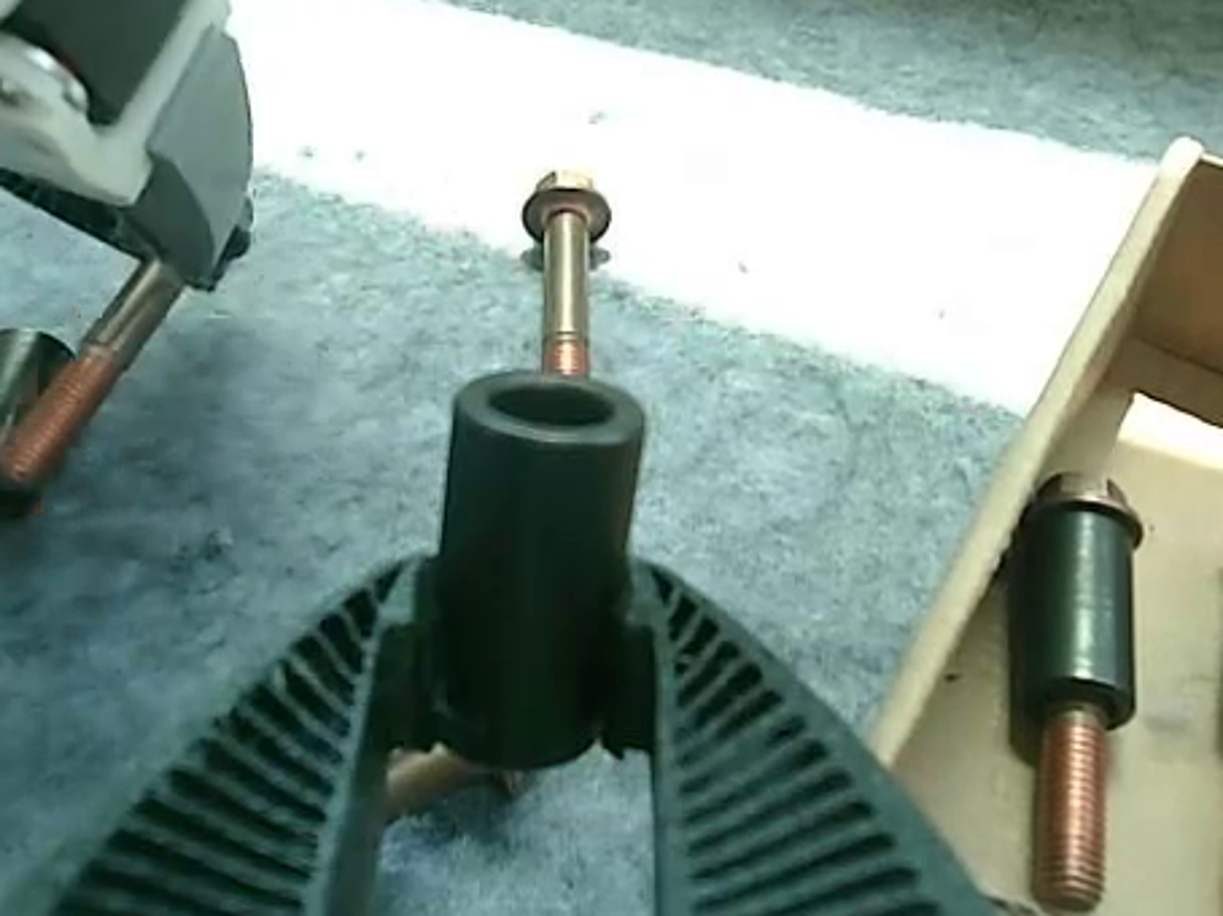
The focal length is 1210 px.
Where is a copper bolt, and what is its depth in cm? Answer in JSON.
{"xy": [1073, 739], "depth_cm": 19.2}
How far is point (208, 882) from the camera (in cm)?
8.1
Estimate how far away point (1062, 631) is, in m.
0.20
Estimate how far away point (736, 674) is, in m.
0.10
